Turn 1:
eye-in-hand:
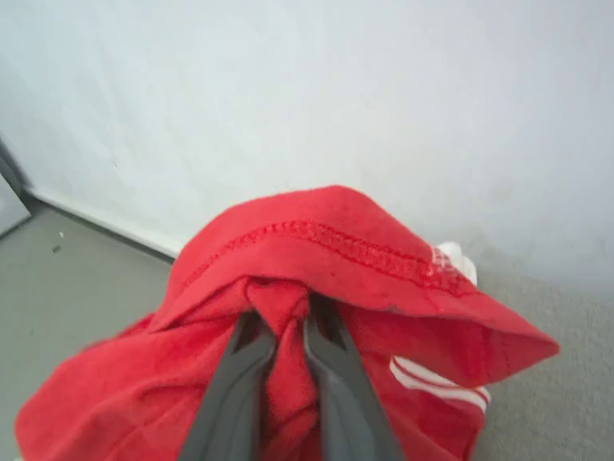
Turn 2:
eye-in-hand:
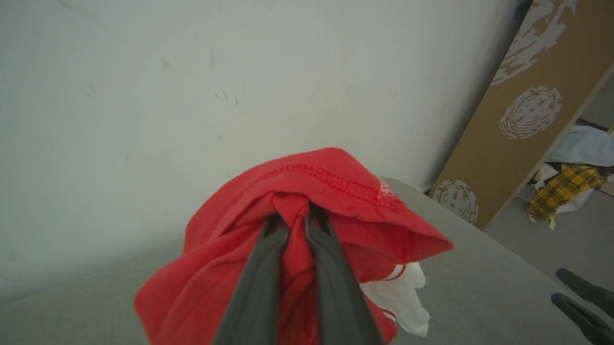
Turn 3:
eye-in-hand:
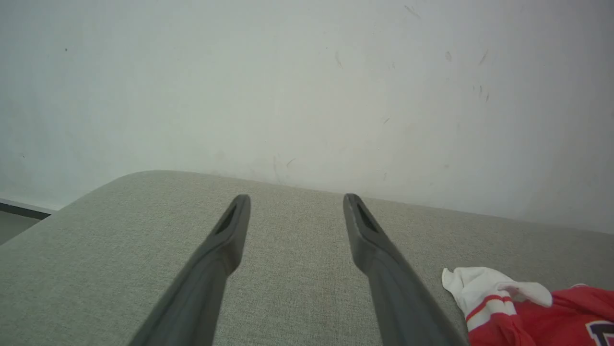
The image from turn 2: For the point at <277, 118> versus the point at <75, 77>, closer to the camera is the point at <75, 77>.
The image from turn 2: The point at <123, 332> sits 25.6 cm from the camera.
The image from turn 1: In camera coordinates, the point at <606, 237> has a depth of 31.5 cm.
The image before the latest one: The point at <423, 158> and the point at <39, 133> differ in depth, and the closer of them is the point at <39, 133>.
